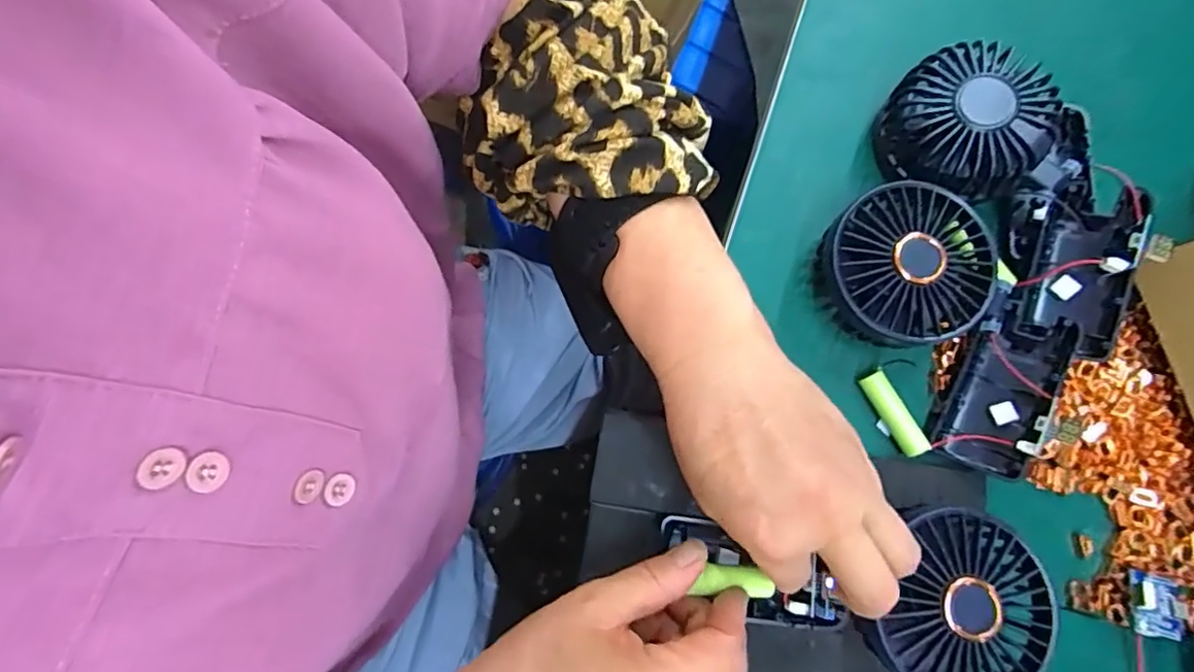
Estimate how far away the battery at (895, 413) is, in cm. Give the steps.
Edges: (868, 374), (920, 455)
Physical span ≈ 5.4 cm
Apparent span = √((920 − 868)² + (455 − 374)²) = 96 px
Focal length ≈ 580 px
Depth = focal length × physical span ÷ apparent span = 580 × 5.4 ÷ 96 = 32.6 cm
